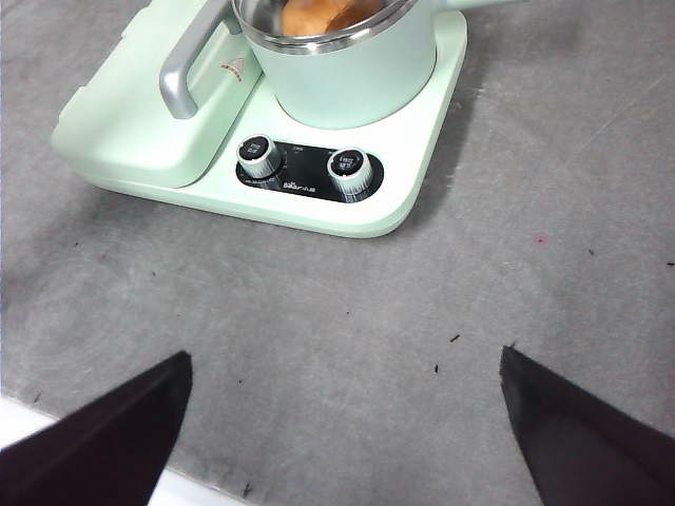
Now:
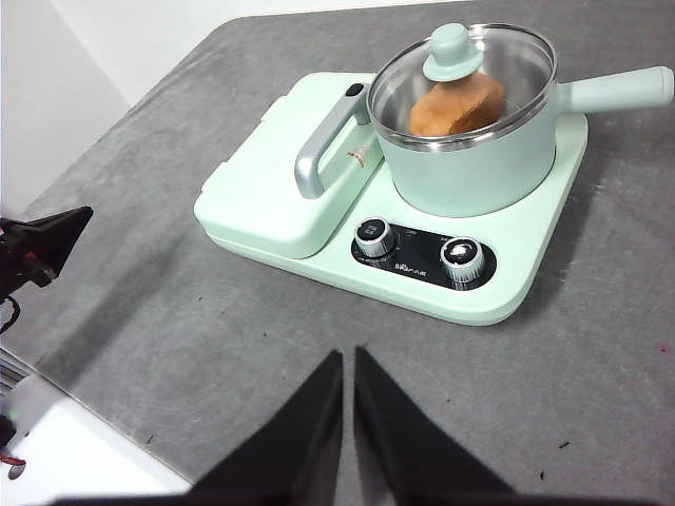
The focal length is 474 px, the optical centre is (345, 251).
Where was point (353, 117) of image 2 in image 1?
[224, 24]
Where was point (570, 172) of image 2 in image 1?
[450, 75]
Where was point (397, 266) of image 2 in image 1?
[285, 185]
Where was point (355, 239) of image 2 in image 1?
[239, 161]
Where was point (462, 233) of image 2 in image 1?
[348, 145]
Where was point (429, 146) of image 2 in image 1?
[306, 47]
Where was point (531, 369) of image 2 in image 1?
[423, 273]
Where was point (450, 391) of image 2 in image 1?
[349, 304]
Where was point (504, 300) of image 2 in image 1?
[393, 208]
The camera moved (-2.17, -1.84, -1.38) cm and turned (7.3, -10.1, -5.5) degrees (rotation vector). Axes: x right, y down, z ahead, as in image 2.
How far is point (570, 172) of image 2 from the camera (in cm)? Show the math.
In image 1: (450, 75)
Lens distortion: small
Corrected for the turn = (450, 75) rotated by (-7.3, 10.1, 5.5) degrees = (551, 148)
Parallax in y = 148 - 172 = -24 px
Pixels from centre = 148 - 251 = -103 px
Depth = (focal length * move down - pixels from centre * move ahead) / parallax = (474 * (-1.84) - (-103) * (-1.38)) / (-24) = (-872.16 - 142.14) / (-24) = -1014.3 / (-24) = 42.3 cm
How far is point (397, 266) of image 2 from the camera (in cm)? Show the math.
In image 1: (285, 185)
Lens distortion: small
Corrected for the turn = (285, 185) rotated by (-7.3, 10.1, 5.5) degrees = (373, 245)
Parallax in x = 373 - 397 = -24 px
Pixels from centre = 373 - 345 = 28 px
Depth = (focal length * move right - pixels from centre * move ahead) / parallax = (474 * (-2.17) - 28 * (-1.38)) / (-24) = (-1028.58 - (-38.64)) / (-24) = -989.94 / (-24) = 41.2 cm
